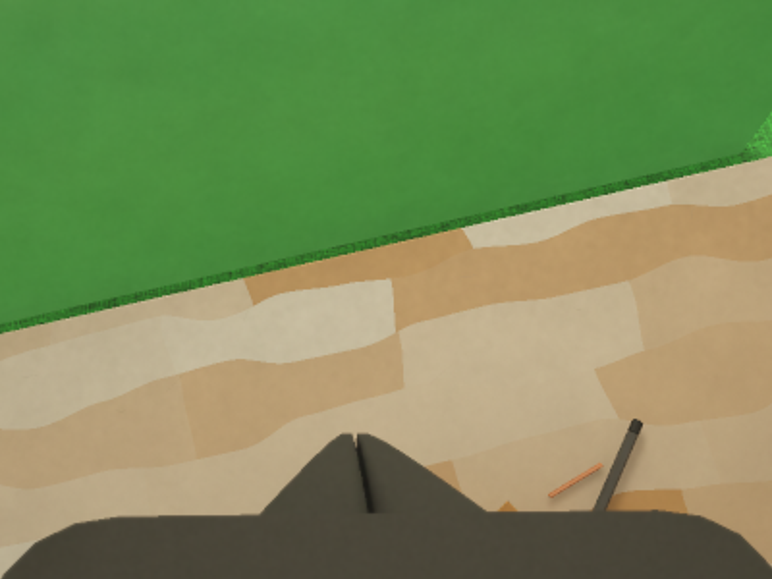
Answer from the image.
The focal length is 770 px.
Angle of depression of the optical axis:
70 degrees
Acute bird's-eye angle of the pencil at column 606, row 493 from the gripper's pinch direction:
59 degrees
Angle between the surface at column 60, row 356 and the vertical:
90 degrees
